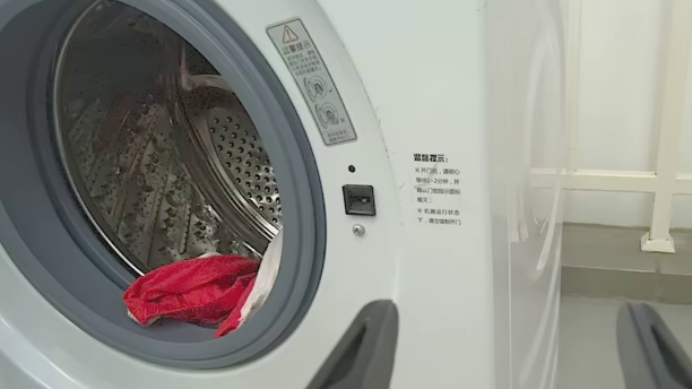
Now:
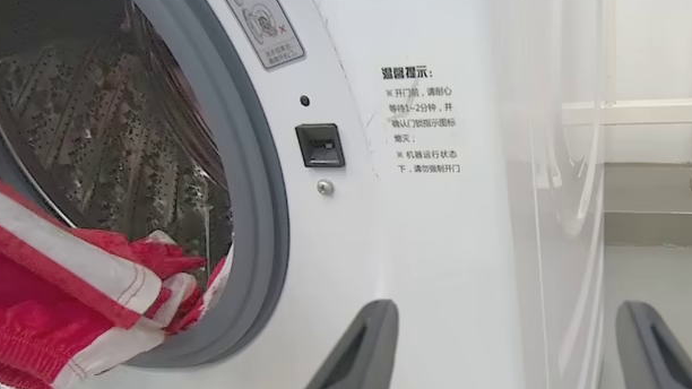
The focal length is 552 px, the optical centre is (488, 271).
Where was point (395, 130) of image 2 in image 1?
[418, 194]
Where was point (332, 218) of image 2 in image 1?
[361, 253]
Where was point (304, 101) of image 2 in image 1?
[351, 168]
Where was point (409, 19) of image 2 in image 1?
[436, 125]
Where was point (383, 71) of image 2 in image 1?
[415, 156]
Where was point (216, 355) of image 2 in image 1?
[239, 360]
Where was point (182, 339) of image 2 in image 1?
[214, 344]
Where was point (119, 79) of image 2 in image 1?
[147, 125]
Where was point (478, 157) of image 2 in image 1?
[474, 216]
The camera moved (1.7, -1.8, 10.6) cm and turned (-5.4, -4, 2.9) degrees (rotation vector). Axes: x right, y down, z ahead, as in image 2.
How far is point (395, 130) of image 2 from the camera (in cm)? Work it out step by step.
In image 1: (418, 194)
Lens distortion: small
With the camera's turn undone = (418, 194) rotated by (5.4, 4, -2.9) degrees = (451, 144)
Parallax in x = 451 - 395 = 56 px
Pixels from centre = 451 - 488 = -37 px
Depth = (focal length × move right - pixels from centre × move ahead) / parallax = (552 × 1.7 - (-37) × 10.6) / 56 = (938.4 - (-392.2)) / 56 = 1330.6 / 56 = 23.8 cm
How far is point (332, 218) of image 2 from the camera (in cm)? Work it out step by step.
In image 1: (361, 253)
Lens distortion: small
With the camera's turn undone = (361, 253) rotated by (5.4, 4, -2.9) degrees = (398, 207)
Parallax in x = 398 - 332 = 66 px
Pixels from centre = 398 - 488 = -90 px
Depth = (focal length × move right - pixels from centre × move ahead) / parallax = (552 × 1.7 - (-90) × 10.6) / 66 = (938.4 - (-954)) / 66 = 1892.4 / 66 = 28.7 cm
